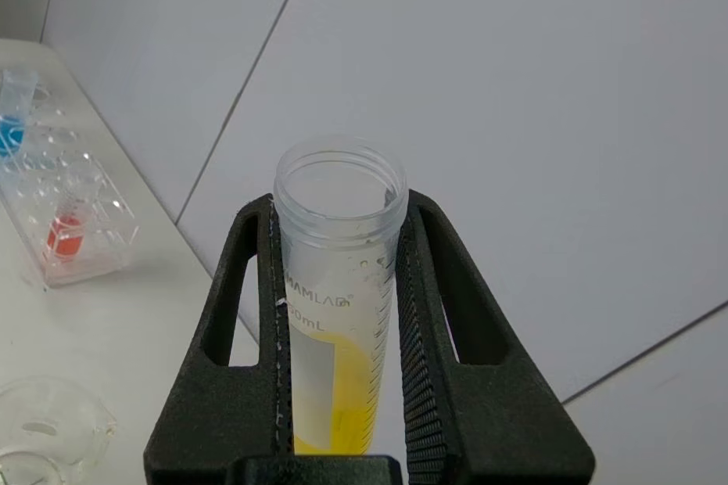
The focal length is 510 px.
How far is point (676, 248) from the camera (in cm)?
30.9
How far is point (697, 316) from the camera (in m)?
0.308
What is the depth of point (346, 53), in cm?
43.3
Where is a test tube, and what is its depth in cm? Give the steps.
Location: (19, 87)
Edges: (6, 157), (22, 69)
Apparent size = √((22 − 6)² + (157 − 69)²) = 89 px
Physical size ≈ 9.6 cm
Distance = focal length × physical size / apparent size = 510 × 9.6 / 89 = 55.0 cm
